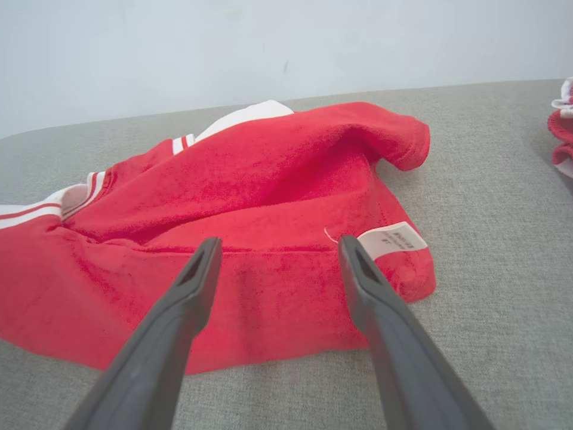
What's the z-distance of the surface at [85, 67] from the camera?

approximately 60 cm

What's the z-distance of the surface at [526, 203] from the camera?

approximately 20 cm

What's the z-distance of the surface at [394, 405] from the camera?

approximately 6 cm

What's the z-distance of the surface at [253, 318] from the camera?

approximately 15 cm

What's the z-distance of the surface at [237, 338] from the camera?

approximately 15 cm

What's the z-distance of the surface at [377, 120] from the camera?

approximately 20 cm

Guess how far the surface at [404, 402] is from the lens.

approximately 6 cm

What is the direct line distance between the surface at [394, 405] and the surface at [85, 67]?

approximately 76 cm

